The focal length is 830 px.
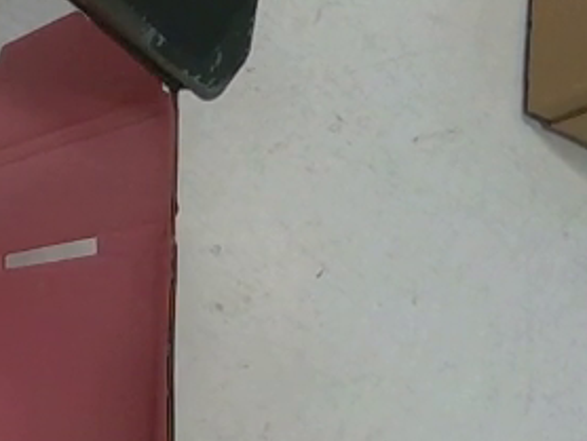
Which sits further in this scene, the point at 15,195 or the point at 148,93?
the point at 15,195

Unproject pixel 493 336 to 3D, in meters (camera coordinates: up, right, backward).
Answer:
(-0.040, 0.068, -0.304)

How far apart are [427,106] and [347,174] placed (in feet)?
0.141

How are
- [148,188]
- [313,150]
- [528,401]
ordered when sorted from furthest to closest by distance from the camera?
[528,401], [313,150], [148,188]

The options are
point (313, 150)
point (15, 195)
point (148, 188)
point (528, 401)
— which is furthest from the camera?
point (528, 401)

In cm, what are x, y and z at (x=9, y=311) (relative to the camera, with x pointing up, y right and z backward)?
(-2.2, -6.8, -19.4)

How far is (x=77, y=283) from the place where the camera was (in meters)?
0.179

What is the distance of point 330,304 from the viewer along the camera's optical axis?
0.883 ft

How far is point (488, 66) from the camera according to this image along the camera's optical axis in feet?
1.031

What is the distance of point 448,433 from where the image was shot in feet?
0.953

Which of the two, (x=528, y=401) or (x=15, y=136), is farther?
(x=528, y=401)

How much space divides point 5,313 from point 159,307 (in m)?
0.055

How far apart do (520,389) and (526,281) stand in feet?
0.124

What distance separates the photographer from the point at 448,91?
30.3cm

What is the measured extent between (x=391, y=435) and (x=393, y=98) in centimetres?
11.1

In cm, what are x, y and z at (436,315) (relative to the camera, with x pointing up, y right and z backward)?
(-3.1, 4.7, -29.2)

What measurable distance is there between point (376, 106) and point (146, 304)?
0.475ft

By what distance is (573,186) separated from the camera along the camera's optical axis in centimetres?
33.3

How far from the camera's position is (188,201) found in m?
0.244

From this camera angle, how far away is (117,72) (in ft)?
0.571

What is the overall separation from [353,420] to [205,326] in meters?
0.060

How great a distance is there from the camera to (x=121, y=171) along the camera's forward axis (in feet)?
0.569

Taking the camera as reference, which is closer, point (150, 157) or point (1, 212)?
point (150, 157)
